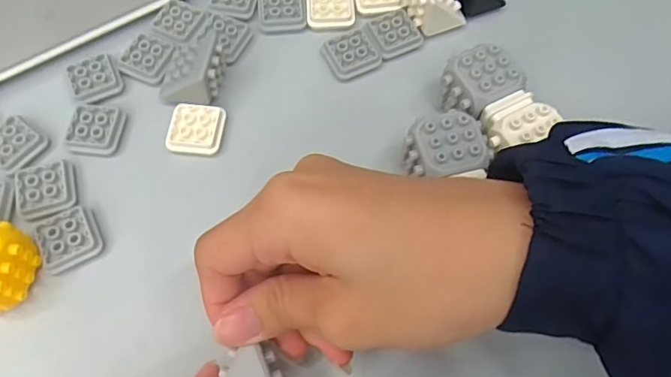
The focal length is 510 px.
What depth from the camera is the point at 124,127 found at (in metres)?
0.272

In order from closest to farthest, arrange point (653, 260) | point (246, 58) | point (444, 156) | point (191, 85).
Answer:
point (653, 260)
point (444, 156)
point (191, 85)
point (246, 58)

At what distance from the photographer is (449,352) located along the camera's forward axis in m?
0.230

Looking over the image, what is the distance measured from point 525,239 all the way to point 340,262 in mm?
54

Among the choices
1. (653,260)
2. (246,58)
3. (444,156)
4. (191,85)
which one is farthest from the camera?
(246,58)

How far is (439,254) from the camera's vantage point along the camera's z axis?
0.148m

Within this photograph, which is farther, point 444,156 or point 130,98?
point 130,98

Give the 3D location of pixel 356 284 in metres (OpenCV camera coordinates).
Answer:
(0.006, 0.029, 0.155)

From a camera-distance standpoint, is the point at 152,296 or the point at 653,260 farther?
the point at 152,296

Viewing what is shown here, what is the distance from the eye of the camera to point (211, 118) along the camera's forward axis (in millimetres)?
268

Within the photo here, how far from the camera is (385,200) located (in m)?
0.156

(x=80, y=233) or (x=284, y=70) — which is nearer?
(x=80, y=233)

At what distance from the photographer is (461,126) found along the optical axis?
0.236 metres

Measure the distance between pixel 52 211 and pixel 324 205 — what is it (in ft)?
0.532

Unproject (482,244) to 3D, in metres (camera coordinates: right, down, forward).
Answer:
(0.042, 0.016, 0.147)

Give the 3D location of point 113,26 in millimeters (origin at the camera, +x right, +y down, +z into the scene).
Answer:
(-126, -92, 292)

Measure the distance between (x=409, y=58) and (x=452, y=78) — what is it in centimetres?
4.7

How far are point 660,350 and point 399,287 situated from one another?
0.254 feet

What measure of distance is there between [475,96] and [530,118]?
27mm

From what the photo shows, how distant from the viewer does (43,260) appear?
0.779 feet

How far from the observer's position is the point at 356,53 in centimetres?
28.4

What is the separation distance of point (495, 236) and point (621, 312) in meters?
0.040

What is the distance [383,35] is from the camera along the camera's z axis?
289 mm
